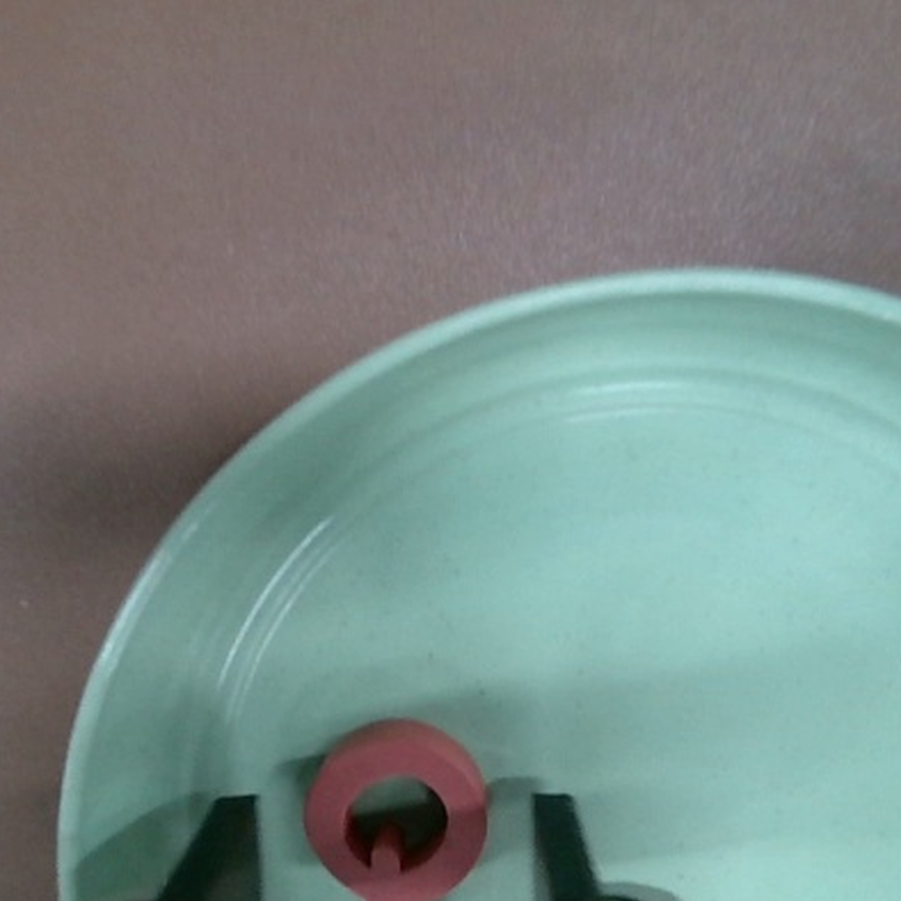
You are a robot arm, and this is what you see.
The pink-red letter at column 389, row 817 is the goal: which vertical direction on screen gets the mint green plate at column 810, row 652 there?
down
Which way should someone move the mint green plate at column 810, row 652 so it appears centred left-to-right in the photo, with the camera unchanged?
left
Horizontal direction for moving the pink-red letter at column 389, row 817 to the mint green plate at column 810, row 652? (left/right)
right
